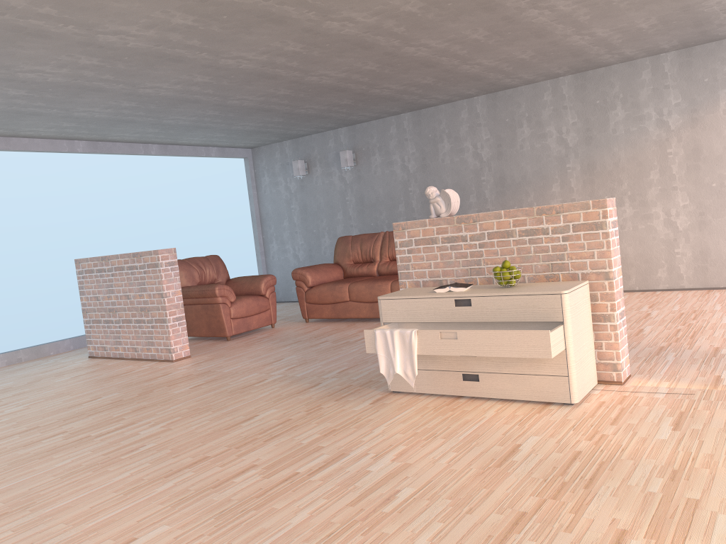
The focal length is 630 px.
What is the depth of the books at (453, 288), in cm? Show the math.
Opposite edges: (434, 288), (471, 286)
Physical size ≈ 21.8 cm
Apparent size = √((471 - 434)² + (288 - 286)²) = 37 px
Depth = focal length × physical size / apparent size = 630 × 21.8 / 37 = 371.2 cm
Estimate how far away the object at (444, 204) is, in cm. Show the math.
Opposite edges: (426, 196), (459, 196)
Physical size ≈ 21.9 cm
Apparent size = 459 - 426 = 33 px
Depth = focal length × physical size / apparent size = 630 × 21.9 / 33 = 418.1 cm
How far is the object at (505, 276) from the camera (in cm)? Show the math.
Opposite edges: (493, 276), (521, 276)
Physical size ≈ 16.3 cm
Apparent size = 521 - 493 = 28 px
Depth = focal length × physical size / apparent size = 630 × 16.3 / 28 = 366.8 cm
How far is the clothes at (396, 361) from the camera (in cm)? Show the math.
Opposite edges: (389, 328), (389, 388)
Physical size ≈ 34.4 cm
Apparent size = 388 - 328 = 60 px
Depth = focal length × physical size / apparent size = 630 × 34.4 / 60 = 361.2 cm
